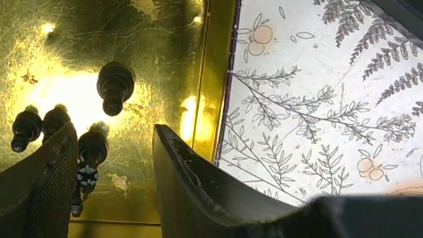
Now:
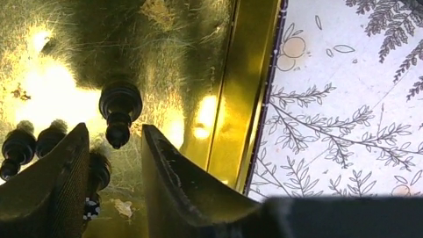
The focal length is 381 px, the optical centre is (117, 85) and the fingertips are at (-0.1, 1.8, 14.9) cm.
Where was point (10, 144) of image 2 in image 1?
[20, 122]
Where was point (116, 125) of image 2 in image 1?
[111, 98]
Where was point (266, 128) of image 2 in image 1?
[242, 107]
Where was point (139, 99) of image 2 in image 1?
[131, 80]
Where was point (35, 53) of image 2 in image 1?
[42, 41]
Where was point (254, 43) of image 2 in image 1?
[224, 31]
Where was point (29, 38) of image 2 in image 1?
[37, 29]
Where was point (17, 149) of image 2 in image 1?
[27, 126]
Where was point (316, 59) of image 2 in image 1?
[282, 44]
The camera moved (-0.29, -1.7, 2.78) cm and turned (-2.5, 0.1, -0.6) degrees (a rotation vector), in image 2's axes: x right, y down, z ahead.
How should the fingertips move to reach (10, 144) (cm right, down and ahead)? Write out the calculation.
In image 1: (20, 122)
Lens distortion: small
Without the rotation = (20, 122) rotated by (2.5, -0.1, 0.6) degrees = (19, 104)
Disparity in y = 104 - 144 = -40 px
Pixels from centre = 104 - 85 = 19 px
Depth = (focal length × move down - pixels from centre × move ahead) / disparity = (381 × (-1.7) - 19 × 2.78) / (-40) = (-647.7 - 52.82) / (-40) = -700.52 / (-40) = 17.5 cm
Right of the camera = (x - centre x) × depth / focal length = (10 - 117) × 17.5 / 381 = -4.9 cm
Down from the camera = (y - centre y) × depth / focal length = (144 - 85) × 17.5 / 381 = 2.7 cm
Offset = (right, down, depth) - fingertips = (-4.9, 2.7, 17.5) - (-0.1, 1.8, 14.9) = (-4.8, 0.9, 2.6) cm
Between the fingers? no
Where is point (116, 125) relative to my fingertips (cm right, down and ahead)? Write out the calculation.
In image 1: (111, 98)
Lens distortion: small
Without the rotation = (111, 98) rotated by (2.5, -0.1, 0.6) degrees = (110, 81)
Disparity in y = 81 - 125 = -44 px
Pixels from centre = 81 - 85 = -4 px
Depth = (focal length × move down - pixels from centre × move ahead) / disparity = (381 × (-1.7) - (-4) × 2.78) / (-44) = (-647.7 - (-11.12)) / (-44) = -636.58 / (-44) = 14.5 cm
Right of the camera = (x - centre x) × depth / focal length = (116 - 117) × 14.5 / 381 = 0.0 cm
Down from the camera = (y - centre y) × depth / focal length = (125 - 85) × 14.5 / 381 = 1.5 cm
Offset = (right, down, depth) - fingertips = (0.0, 1.5, 14.5) - (-0.1, 1.8, 14.9) = (0.1, -0.3, -0.4) cm
Between the fingers? yes
